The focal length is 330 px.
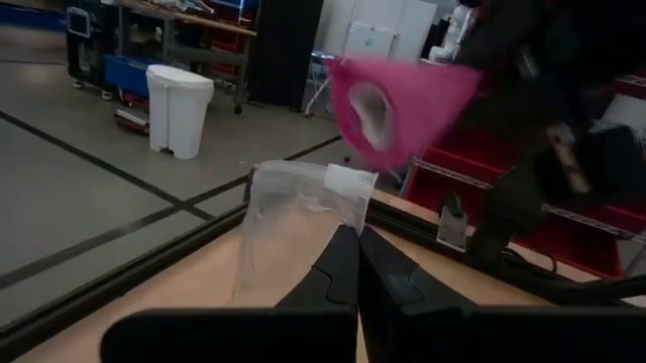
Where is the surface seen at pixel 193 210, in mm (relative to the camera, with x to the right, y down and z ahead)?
(-772, 152, 1908)

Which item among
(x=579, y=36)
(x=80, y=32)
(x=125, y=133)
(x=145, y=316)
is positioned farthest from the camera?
(x=80, y=32)

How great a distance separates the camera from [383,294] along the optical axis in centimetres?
6.9

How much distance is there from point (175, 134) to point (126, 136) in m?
0.487

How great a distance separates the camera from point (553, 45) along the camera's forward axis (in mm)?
183

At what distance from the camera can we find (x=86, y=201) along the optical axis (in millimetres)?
1727

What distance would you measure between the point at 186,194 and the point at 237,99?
2.245 metres

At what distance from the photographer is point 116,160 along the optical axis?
87.04 inches

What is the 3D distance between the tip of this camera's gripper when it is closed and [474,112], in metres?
0.126

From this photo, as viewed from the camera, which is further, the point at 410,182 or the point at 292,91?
the point at 292,91

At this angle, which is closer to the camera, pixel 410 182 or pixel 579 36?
pixel 579 36

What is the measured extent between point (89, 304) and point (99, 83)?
3755 mm

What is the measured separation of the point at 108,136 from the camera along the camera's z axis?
2.524m

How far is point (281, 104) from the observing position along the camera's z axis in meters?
4.679

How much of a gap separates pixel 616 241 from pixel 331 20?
420.0cm

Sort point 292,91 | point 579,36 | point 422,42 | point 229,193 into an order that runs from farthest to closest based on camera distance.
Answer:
point 292,91, point 422,42, point 229,193, point 579,36

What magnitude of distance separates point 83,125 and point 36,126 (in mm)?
286

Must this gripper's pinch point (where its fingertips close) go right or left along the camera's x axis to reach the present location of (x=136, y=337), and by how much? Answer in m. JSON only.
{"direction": "left", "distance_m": 0.031}

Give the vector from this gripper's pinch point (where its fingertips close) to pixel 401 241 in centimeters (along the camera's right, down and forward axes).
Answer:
(12.3, 8.1, 46.2)

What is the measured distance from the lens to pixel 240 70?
12.488 feet

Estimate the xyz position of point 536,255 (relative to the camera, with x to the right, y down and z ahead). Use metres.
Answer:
(0.403, 0.136, 0.618)

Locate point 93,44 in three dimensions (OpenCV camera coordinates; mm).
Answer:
(-2246, -1353, 3130)

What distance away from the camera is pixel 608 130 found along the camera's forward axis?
18.4 cm

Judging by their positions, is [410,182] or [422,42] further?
[422,42]

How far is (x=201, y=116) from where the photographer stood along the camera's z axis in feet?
8.036

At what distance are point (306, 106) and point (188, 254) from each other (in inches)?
185.22

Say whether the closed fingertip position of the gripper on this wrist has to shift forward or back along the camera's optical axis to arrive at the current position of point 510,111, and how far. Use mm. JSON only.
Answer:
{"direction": "forward", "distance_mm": 77}
